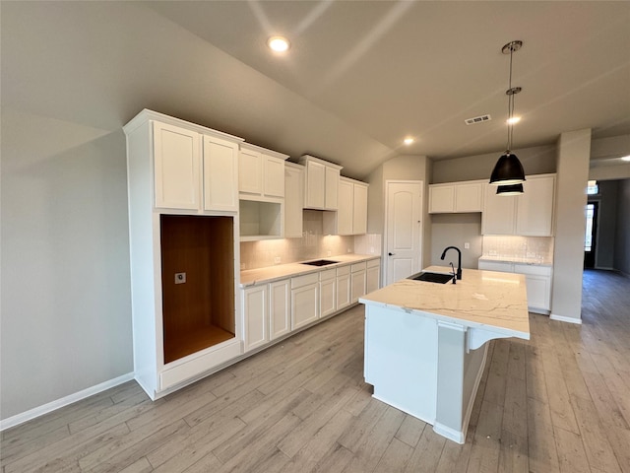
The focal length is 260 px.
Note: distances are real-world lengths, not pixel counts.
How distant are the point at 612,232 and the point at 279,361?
1132 cm

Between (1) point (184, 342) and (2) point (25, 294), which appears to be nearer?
(2) point (25, 294)

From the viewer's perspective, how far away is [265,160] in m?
3.12

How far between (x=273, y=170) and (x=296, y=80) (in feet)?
3.43

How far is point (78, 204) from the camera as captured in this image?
85.6 inches

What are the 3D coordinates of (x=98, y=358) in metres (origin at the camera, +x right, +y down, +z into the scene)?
(-1.94, 1.09, 2.32)

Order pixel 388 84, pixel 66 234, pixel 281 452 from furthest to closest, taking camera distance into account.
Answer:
pixel 388 84 → pixel 66 234 → pixel 281 452

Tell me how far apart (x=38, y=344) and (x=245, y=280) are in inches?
66.1

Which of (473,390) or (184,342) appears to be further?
(184,342)

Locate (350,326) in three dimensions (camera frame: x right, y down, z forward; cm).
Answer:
(53, 132, 378)

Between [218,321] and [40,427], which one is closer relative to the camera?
[40,427]

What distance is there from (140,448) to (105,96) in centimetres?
260

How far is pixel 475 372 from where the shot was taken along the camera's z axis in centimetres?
227

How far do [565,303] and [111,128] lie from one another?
20.2 feet

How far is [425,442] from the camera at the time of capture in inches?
69.9

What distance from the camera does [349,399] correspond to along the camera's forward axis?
87.9 inches

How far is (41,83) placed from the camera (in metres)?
1.80

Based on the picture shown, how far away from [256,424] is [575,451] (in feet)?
7.12

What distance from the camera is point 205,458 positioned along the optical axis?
167cm

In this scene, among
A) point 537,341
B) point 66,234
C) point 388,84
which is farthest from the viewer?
point 537,341

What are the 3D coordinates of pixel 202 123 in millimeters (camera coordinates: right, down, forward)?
(-1173, -1173, 2688)

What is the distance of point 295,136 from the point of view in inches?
136

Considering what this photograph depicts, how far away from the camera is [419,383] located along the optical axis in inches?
78.5
